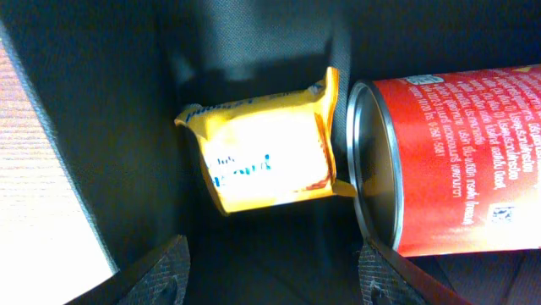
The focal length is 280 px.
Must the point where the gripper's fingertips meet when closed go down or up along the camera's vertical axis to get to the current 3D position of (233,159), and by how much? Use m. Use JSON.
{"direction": "up", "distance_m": 0.031}

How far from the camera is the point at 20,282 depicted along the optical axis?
194 millimetres

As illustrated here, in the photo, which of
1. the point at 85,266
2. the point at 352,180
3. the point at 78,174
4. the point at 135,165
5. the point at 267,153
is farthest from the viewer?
the point at 85,266

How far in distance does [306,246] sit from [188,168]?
71 mm

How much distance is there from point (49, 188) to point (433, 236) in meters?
0.196

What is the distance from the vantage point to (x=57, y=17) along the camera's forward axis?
6.4cm

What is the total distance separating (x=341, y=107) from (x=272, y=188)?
0.053m

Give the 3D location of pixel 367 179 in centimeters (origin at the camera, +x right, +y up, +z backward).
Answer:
(4.3, -1.2, -12.6)

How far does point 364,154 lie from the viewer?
126mm

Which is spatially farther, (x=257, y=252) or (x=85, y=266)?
(x=85, y=266)

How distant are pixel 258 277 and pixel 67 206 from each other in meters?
0.128

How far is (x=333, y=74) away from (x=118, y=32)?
7.7 centimetres

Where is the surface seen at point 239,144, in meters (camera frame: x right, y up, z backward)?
(-0.014, 0.004, -0.113)

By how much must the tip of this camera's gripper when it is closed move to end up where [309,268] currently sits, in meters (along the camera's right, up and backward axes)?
(0.017, -0.018, -0.028)

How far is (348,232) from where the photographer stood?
14.1cm

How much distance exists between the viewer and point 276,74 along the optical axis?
0.421 feet

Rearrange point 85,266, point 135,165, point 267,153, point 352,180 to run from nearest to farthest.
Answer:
point 135,165, point 267,153, point 352,180, point 85,266

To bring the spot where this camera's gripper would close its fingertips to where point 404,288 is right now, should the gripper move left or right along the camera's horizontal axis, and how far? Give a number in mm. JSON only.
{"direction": "right", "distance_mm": 32}

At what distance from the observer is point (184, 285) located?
9.5 cm

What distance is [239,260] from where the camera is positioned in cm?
13.0

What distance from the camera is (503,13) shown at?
0.375ft

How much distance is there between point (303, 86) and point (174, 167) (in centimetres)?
7.0

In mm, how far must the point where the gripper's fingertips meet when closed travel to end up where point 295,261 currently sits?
37

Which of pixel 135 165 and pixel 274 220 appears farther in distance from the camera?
pixel 274 220

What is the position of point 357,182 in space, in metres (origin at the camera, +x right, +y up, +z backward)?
(0.042, -0.015, -0.139)

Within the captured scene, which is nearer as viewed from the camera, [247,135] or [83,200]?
[83,200]

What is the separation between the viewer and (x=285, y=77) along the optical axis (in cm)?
12.9
